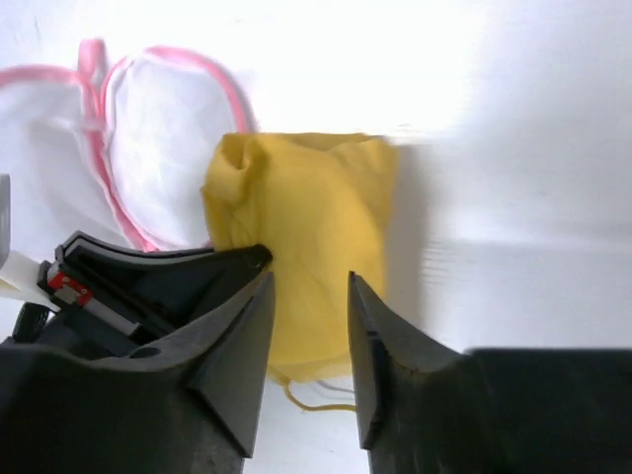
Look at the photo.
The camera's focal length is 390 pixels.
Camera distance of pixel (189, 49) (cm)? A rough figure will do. It's roughly 28 cm from the lens.
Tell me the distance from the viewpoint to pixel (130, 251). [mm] Estimated at 241 mm.
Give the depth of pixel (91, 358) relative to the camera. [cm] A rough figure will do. Estimated at 20 cm.
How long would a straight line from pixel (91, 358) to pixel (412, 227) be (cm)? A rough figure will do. Approximately 20 cm.
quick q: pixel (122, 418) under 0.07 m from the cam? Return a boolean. true
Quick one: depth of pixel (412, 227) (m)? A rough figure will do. 0.24 m from the camera.
